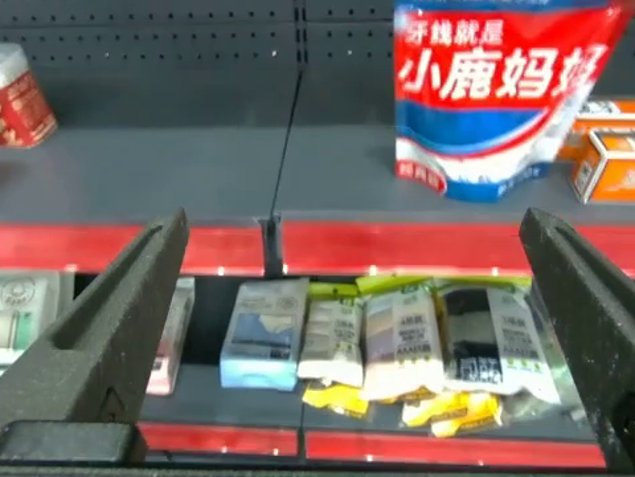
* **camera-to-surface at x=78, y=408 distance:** 7 centimeters.
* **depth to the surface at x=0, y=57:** 39 centimeters.
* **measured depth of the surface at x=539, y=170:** 35 centimeters.
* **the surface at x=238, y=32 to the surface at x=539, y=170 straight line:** 38 centimeters.
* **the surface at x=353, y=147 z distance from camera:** 41 centimeters.
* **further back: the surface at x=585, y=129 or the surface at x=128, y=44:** The surface at x=128, y=44.
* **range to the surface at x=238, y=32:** 52 centimeters.
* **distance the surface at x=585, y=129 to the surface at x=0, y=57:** 51 centimeters.
